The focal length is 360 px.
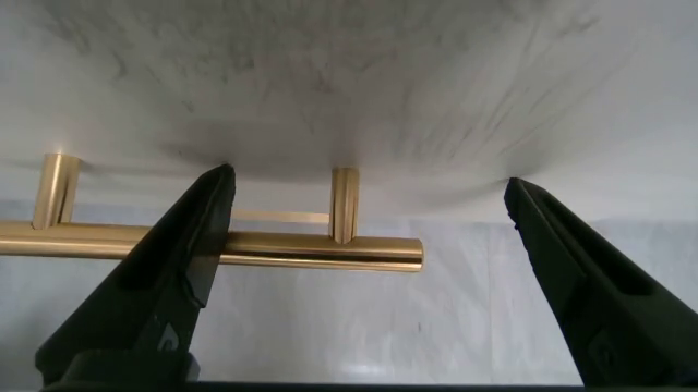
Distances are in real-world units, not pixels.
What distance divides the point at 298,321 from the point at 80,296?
0.29m

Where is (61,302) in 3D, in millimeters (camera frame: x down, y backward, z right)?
(140, -462, -373)

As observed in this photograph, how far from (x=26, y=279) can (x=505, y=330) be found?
2.220 ft

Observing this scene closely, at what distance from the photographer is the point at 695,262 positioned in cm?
57.7

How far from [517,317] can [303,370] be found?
33.4 centimetres

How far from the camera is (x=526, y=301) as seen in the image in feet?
1.82

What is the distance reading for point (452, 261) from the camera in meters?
0.54

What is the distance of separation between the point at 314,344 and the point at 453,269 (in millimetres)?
233

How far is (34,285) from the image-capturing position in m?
0.46

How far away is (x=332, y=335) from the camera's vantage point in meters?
0.51

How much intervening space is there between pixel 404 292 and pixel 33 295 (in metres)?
0.50

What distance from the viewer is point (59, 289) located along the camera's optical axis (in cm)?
46.4

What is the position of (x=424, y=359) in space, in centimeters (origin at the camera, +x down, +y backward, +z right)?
(24.6, -52.8, 11.5)

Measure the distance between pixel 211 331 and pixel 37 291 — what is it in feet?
0.75

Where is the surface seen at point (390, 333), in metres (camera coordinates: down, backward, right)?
(0.206, -0.528, 0.064)

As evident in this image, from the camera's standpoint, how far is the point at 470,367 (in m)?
0.53

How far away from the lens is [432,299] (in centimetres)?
53.8

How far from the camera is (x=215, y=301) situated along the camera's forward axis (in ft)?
1.60
